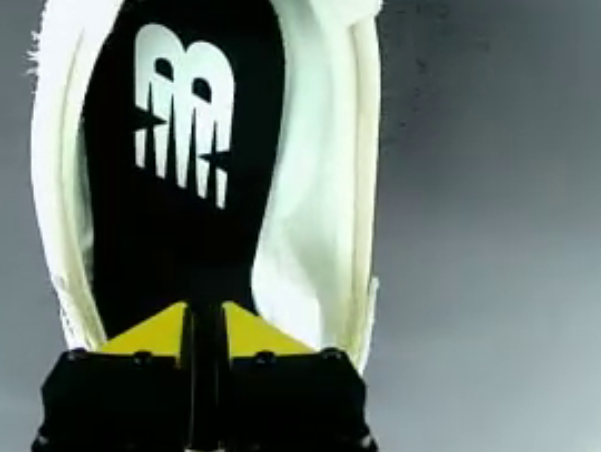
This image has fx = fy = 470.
<question>Verify: the surface at (553, 283) has smaller depth from the camera than the surface at (143, 21). Return JSON.</question>
<answer>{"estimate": false}</answer>
<question>quick check: the surface at (510, 3) or the surface at (190, 197) closer to cam? Return JSON.</question>
<answer>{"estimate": "surface at (190, 197)"}</answer>
<question>The surface at (243, 50): more than 9 cm from the lens or not? Return JSON.</question>
<answer>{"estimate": true}</answer>
<question>What is the Euclidean distance between the surface at (225, 41) and the surface at (10, 185) (cm)? Round it. Return JSON.</question>
<answer>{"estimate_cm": 11}</answer>
<question>Which is closer to the camera if you compare the surface at (10, 185) and the surface at (225, 41)? Return JSON.</question>
<answer>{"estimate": "surface at (225, 41)"}</answer>
<question>How far is the surface at (510, 3) to the surface at (553, 283) (cm)? Round it. Return JSON.</question>
<answer>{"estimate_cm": 19}</answer>
<question>How far is the surface at (143, 21) from the surface at (243, 50) (cm)? Round it. Return JSON.</question>
<answer>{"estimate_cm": 3}</answer>
